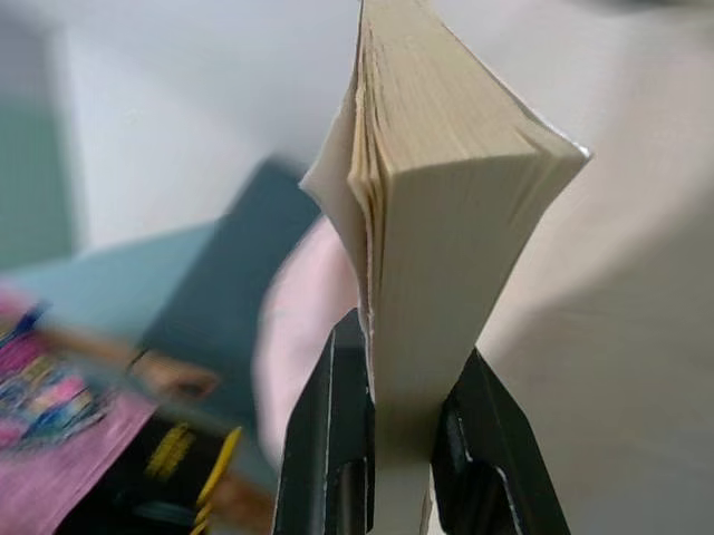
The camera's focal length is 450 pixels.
Looking through the camera, the surface at <509, 457> is about six centimetres away.
Measured from the camera, the surface at <456, 400> is seven centimetres away.
From the lens, the surface at <399, 97> is about six centimetres away.
